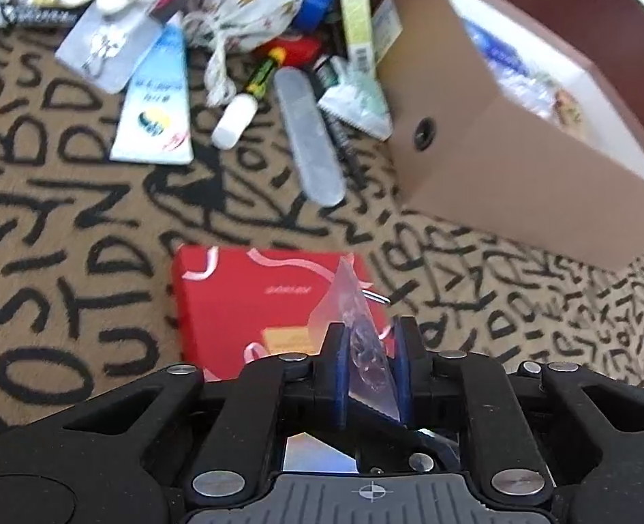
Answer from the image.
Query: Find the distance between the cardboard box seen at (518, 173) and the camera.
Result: 13.9 inches
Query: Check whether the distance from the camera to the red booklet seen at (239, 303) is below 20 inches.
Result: yes
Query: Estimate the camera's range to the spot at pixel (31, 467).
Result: 2.4 inches
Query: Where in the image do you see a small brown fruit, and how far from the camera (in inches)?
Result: I'd need a view that shows the small brown fruit, and this one doesn't.
